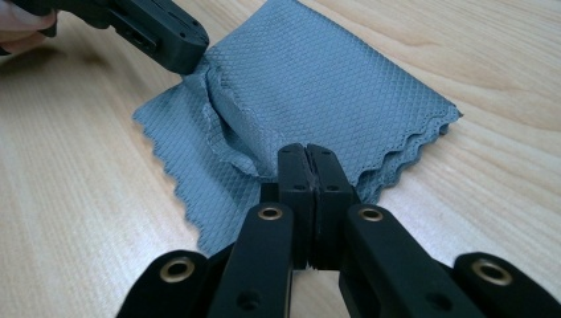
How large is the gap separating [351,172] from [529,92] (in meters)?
0.117

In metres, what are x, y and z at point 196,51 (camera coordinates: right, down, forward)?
(-0.040, -0.053, 0.139)

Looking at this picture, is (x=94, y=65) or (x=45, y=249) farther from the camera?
(x=94, y=65)

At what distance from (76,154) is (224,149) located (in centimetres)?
9.1

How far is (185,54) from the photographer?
13.8 cm

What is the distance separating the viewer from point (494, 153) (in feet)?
0.434

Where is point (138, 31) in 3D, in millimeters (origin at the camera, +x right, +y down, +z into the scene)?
(-65, -59, 132)

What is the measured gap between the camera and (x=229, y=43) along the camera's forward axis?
0.159 m

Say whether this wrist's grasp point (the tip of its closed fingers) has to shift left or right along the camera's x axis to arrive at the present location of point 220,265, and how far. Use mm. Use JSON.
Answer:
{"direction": "left", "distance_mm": 22}

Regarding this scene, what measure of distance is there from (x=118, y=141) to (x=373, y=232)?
147mm

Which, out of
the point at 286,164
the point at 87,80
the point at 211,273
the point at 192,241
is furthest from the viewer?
the point at 87,80

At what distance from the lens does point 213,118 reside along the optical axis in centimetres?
13.4

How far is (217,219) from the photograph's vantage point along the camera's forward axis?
0.366ft

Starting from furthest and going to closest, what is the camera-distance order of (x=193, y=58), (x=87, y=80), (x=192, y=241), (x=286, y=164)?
(x=87, y=80) > (x=193, y=58) > (x=192, y=241) > (x=286, y=164)

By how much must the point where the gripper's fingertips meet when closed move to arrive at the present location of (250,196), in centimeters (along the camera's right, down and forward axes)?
(-2.0, 0.6, 0.2)

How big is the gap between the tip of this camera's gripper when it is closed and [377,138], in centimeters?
3.5

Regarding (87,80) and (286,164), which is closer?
(286,164)

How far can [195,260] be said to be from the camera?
6.0cm

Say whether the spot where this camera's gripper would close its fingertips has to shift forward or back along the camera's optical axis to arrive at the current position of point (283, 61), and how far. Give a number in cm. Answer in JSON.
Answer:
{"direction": "forward", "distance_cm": 4.5}

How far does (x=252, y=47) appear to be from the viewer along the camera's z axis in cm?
16.1

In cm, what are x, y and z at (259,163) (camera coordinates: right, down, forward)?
(-0.8, 0.2, 12.2)

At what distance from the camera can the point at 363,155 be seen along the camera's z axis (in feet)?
0.373

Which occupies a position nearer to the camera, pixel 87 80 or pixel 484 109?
pixel 484 109

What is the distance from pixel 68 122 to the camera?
169 millimetres

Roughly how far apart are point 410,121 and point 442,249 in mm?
53

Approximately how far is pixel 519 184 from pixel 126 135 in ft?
0.637

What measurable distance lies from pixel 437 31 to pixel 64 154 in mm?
233
